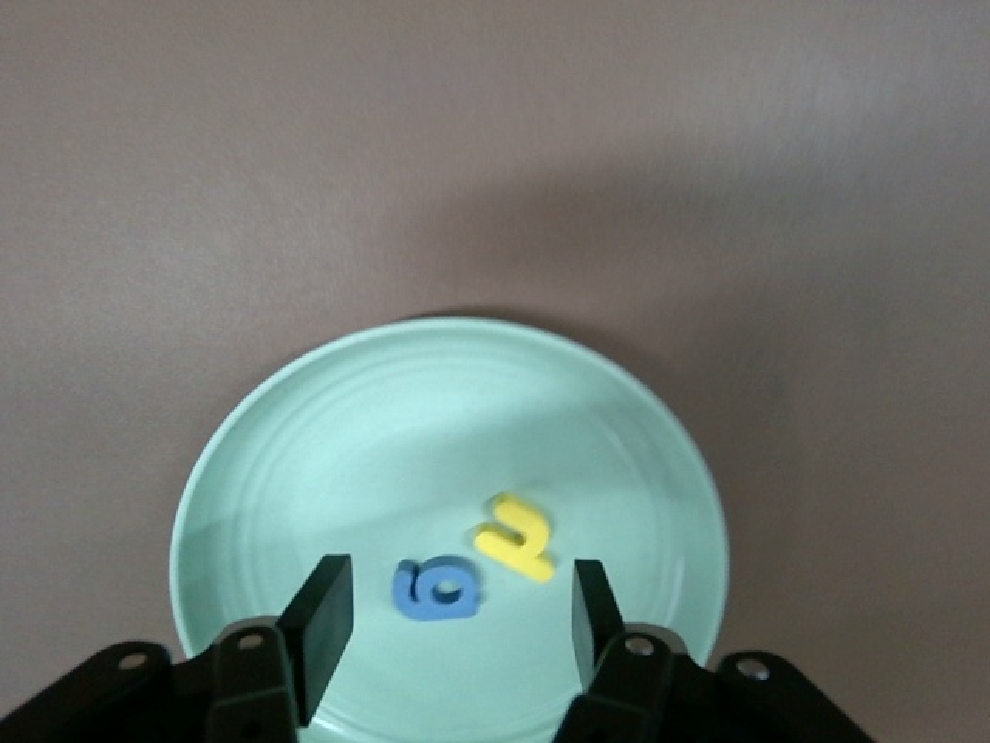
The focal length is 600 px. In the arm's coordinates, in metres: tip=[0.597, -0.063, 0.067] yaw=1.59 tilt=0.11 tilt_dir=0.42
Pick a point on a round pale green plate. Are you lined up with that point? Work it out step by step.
Round pale green plate: at (277, 449)
Going straight down, the gripper lands at: (465, 506)
Offset right in the picture ≈ -0.068 m
Offset up in the picture ≈ 0.026 m
Picture right, in the arm's axes = (cos(yaw), sin(yaw)) = (cos(1.59), sin(1.59)) = (-0.019, 1.000)
Picture up, in the arm's axes = (-sin(yaw), cos(yaw)) = (-1.000, -0.019)
Move = offset right × picture right + offset up × picture up = -0.068 × (-0.019, 1.000) + 0.026 × (-1.000, -0.019) = (-0.025, -0.068) m
Target = tip + move = (0.597, -0.063) + (-0.025, -0.068) = (0.572, -0.131) m
Length of the move = √((-0.025)² + (-0.068)²) = 0.072 m
Lined up (within 0.02 m)? 0.072 ≥ 0.02, so no
